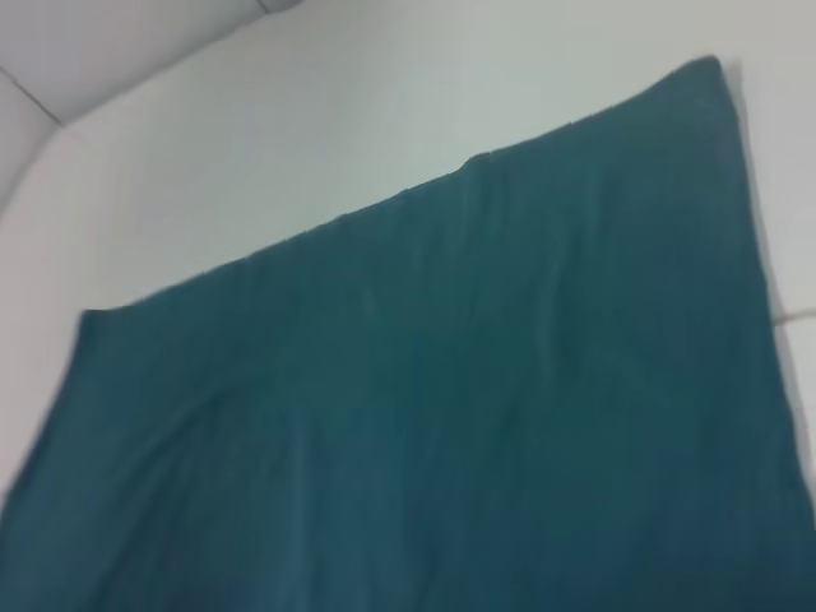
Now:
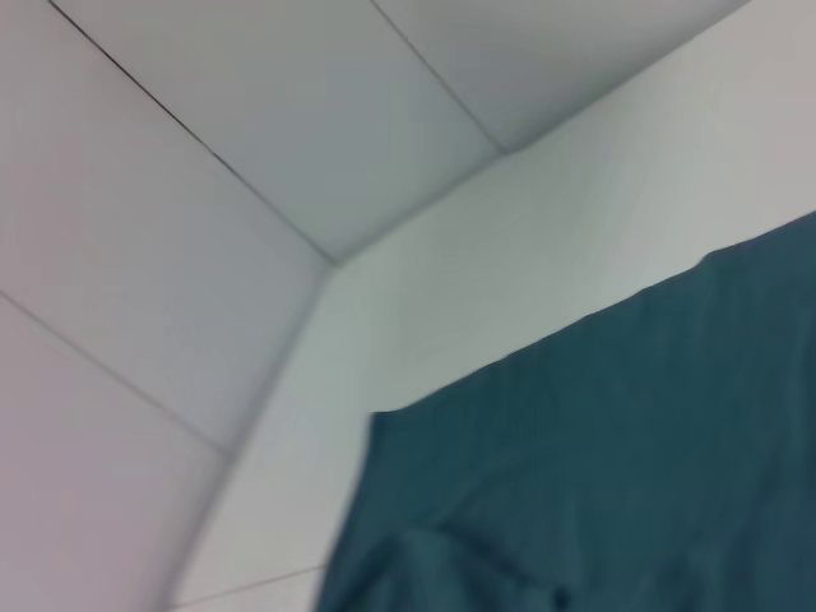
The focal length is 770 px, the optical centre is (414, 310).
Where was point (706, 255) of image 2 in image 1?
[471, 159]
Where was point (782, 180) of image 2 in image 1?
[555, 82]
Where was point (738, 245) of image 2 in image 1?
[506, 151]
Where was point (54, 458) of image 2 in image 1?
out of view
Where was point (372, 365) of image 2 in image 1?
[93, 251]
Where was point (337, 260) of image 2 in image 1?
[61, 119]
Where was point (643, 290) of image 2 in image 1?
[404, 191]
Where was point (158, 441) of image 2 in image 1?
out of view
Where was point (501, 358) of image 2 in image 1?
[243, 257]
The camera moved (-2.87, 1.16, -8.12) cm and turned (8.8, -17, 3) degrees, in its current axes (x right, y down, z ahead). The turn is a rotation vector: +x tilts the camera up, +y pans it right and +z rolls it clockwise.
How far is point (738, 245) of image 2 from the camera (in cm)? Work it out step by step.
Match in image 1: (506, 151)
Lens distortion: small
Corrected for the turn = (506, 151) rotated by (-8.8, 17, -3) degrees = (743, 253)
Shift in y = 253 - 245 = 8 px, too small to triangulate
Depth ≈ 55.5 cm
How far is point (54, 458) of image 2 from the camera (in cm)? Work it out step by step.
Match in image 1: out of view, so can't triangulate
Depth ≈ 93.5 cm
